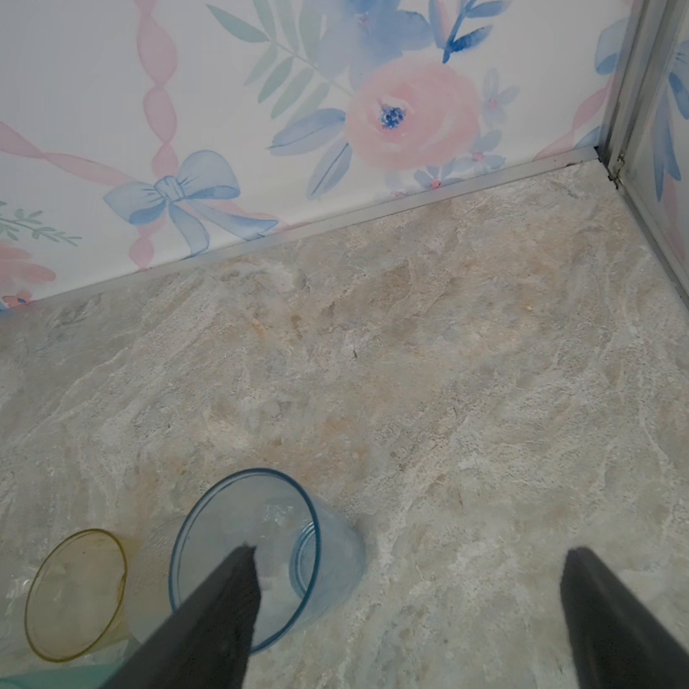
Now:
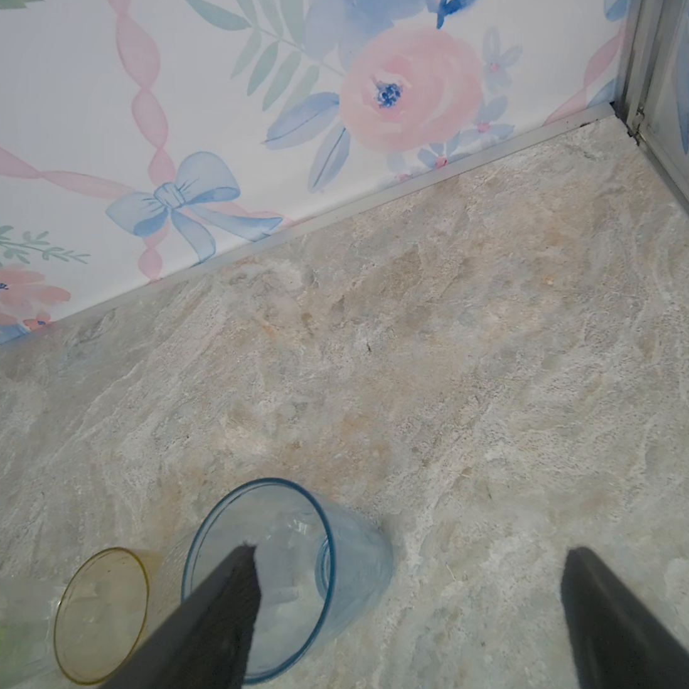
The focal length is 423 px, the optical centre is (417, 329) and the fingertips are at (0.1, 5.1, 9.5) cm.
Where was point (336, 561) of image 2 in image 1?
[320, 555]
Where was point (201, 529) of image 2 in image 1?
[189, 517]
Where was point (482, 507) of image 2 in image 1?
[453, 512]
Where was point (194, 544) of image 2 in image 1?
[181, 531]
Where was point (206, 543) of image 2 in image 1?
[195, 526]
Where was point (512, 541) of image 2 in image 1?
[479, 546]
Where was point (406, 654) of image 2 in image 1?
[373, 648]
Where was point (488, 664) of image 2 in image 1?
[449, 660]
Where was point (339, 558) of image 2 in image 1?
[323, 552]
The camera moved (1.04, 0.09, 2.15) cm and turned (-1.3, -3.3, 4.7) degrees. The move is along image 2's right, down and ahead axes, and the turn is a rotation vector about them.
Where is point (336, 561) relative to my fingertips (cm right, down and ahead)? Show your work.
Same point in image 1: (320, 555)
Lens distortion: small
With the camera's turn undone = (320, 555) rotated by (1.3, 3.3, -4.7) degrees = (364, 547)
Shift in x = 364 - 336 = 28 px
Pixels from centre = 364 - 417 = -53 px
Depth = (focal length × move right - pixels from centre × move ahead) / shift = (423 × 1.04 - (-53) × 2.15) / 28 = (439.92 - (-113.95)) / 28 = 553.87 / 28 = 19.8 cm
Right of the camera ≈ -3.8 cm
Down from the camera ≈ 10.1 cm
Offset = (right, down, depth) - fingertips = (-3.8, 10.1, 19.8) - (0.1, 5.1, 9.5) = (-3.9, 5.0, 10.3) cm
Between the fingers? no
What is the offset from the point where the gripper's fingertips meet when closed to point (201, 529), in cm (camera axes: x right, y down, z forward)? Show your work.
Same point in image 1: (189, 517)
Lens distortion: small
With the camera's turn undone = (189, 517) rotated by (1.3, 3.3, -4.7) degrees = (237, 517)
Shift in x = 237 - 201 = 36 px
Pixels from centre = 237 - 417 = -180 px
Depth = (focal length × move right - pixels from centre × move ahead) / shift = (423 × 1.04 - (-180) × 2.15) / 36 = (439.92 - (-387)) / 36 = 826.92 / 36 = 23.0 cm
Right of the camera ≈ -11.7 cm
Down from the camera ≈ 10.1 cm
Offset = (right, down, depth) - fingertips = (-11.7, 10.1, 23.0) - (0.1, 5.1, 9.5) = (-11.8, 5.0, 13.5) cm
Between the fingers? no
